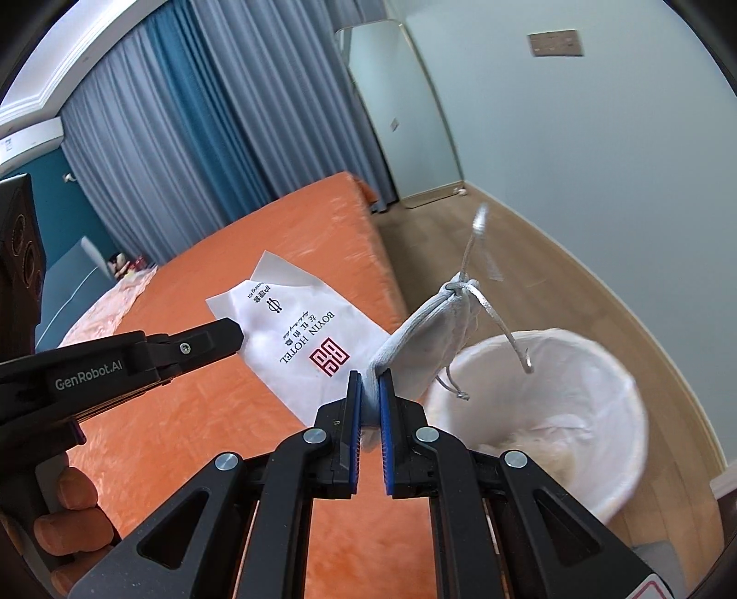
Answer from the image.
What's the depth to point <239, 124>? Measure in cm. 146.6
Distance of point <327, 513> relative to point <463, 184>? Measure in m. 2.089
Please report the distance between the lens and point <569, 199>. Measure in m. 0.849
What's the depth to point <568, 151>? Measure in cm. 71.9
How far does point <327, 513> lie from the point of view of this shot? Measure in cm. 25.5
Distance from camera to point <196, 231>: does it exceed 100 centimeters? yes
